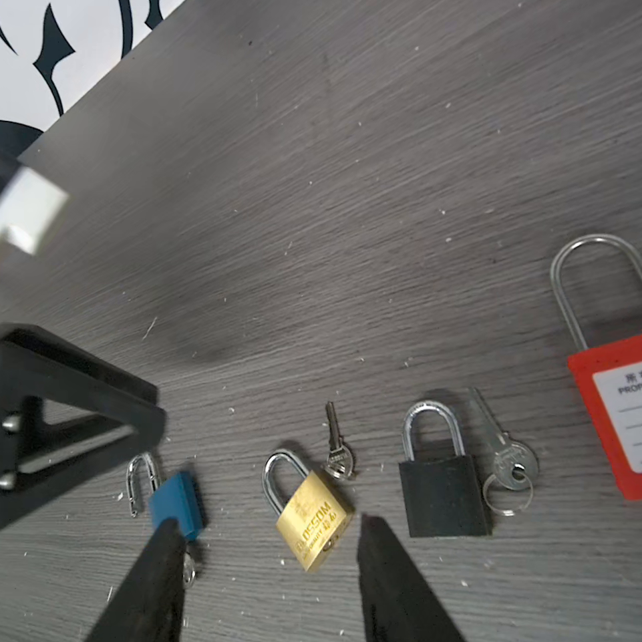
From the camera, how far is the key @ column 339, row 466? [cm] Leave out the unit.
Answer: 22.5
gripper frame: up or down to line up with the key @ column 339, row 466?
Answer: down
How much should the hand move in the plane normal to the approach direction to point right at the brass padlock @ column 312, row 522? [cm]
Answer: right 2.1; down 10.6
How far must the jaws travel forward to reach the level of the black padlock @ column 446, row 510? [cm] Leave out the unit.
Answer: 5.9
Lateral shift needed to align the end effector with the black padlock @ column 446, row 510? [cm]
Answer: right 7.1
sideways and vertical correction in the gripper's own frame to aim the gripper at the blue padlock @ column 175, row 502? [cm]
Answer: left 5.7; down 14.5
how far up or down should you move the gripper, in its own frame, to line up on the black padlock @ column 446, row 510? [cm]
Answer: down 6.9
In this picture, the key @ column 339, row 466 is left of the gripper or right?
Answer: right
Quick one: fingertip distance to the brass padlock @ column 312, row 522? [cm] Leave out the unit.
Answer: 13.6
